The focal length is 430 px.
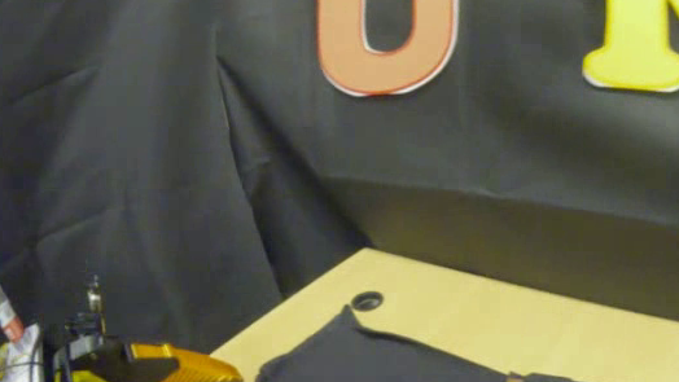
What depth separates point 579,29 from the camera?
385mm

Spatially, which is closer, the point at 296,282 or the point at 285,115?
the point at 285,115

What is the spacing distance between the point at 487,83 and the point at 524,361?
0.408 meters

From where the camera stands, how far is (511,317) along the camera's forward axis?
0.528 meters

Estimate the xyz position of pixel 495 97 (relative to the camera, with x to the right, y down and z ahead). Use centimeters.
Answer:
(18.5, -13.9, 48.8)

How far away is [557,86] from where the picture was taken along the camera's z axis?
424 millimetres

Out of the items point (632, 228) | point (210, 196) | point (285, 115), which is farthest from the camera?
point (210, 196)

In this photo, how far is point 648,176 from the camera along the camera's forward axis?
368 millimetres

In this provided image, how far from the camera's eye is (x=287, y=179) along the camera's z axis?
34.02 inches

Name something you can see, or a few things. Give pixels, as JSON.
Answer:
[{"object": "bottle", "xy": [1, 306]}]

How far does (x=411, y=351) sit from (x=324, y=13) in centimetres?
60.8

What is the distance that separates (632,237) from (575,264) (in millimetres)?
107

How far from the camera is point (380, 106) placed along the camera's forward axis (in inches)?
24.58

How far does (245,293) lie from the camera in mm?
915

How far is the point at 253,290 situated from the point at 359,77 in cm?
57.3

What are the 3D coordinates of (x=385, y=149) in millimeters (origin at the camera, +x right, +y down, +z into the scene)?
(68, -72, 644)

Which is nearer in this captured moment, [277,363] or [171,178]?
[277,363]

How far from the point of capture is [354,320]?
1.966 ft
